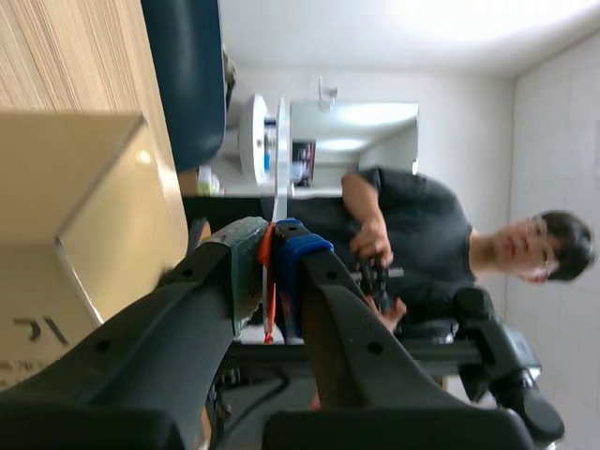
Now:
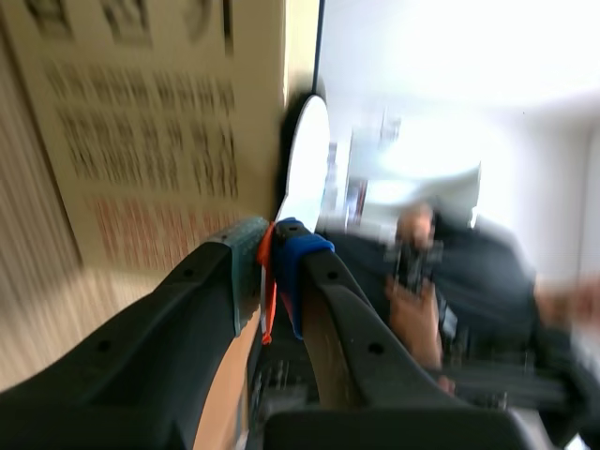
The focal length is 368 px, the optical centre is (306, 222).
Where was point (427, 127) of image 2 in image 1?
[364, 84]
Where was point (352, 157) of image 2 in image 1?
[294, 120]
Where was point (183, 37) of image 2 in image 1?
[28, 343]
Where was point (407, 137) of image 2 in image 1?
[346, 96]
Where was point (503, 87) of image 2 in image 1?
[433, 41]
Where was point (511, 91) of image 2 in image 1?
[441, 44]
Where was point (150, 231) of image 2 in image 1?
hidden
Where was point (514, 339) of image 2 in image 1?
[441, 306]
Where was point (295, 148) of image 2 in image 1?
hidden
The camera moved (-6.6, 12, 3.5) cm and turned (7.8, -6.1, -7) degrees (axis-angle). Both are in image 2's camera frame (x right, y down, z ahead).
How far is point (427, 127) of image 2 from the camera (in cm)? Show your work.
Same point in image 1: (364, 84)
Lens distortion: small
Corrected for the turn = (364, 84) rotated by (-7.8, 6.1, 7) degrees = (415, 146)
Disparity in y = 146 − 127 = 19 px
Pixels from centre = 146 − 222 = -76 px
Depth = (focal length × move down − pixels from centre × move ahead) ÷ disparity = (368 × 12 − (-76) × 3.5) ÷ 19 = (4416 − (-266)) ÷ 19 = 4682 ÷ 19 = 246.4 cm
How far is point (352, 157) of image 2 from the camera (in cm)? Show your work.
Same point in image 1: (294, 120)
Lens distortion: small
Corrected for the turn = (294, 120) rotated by (-7.8, 6.1, 7) degrees = (342, 174)
Disparity in y = 174 − 157 = 17 px
Pixels from centre = 174 − 222 = -48 px
Depth = (focal length × move down − pixels from centre × move ahead) ÷ disparity = (368 × 12 − (-48) × 3.5) ÷ 17 = (4416 − (-168)) ÷ 17 = 4584 ÷ 17 = 269.6 cm
